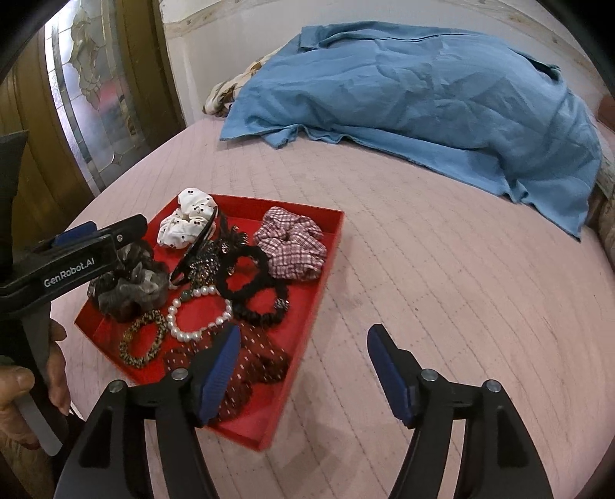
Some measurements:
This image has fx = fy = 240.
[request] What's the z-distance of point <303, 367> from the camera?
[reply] roughly 17.9 cm
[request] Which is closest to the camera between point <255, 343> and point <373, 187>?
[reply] point <255, 343>
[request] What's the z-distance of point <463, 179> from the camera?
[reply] roughly 36.0 cm
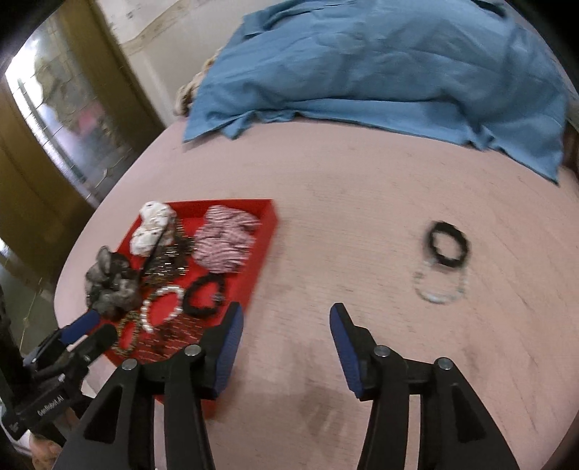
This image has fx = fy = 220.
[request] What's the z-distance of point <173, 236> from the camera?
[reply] roughly 24.8 cm
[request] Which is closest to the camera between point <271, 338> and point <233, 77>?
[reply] point <271, 338>
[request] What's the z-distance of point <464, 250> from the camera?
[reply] roughly 17.8 cm
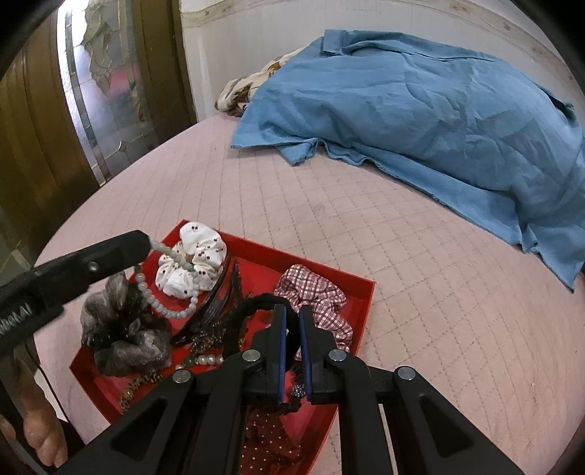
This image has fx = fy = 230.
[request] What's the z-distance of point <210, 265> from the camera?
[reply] roughly 21.7 cm
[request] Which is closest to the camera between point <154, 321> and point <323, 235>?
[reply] point <154, 321>
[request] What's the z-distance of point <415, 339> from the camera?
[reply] roughly 19.4 cm
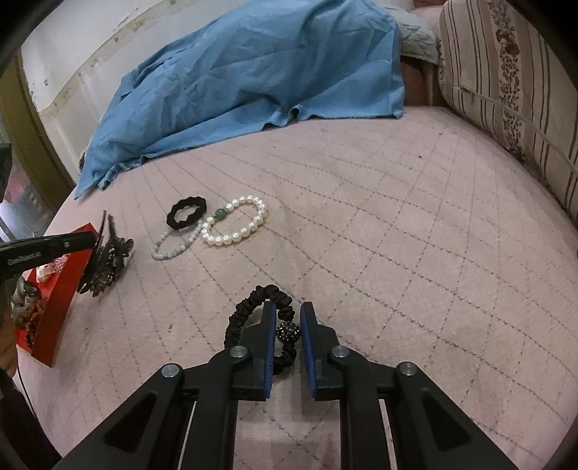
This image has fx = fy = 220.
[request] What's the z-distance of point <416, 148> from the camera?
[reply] roughly 26.1 cm
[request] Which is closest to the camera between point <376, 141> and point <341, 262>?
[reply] point <341, 262>
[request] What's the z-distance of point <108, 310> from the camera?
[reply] roughly 17.1 cm
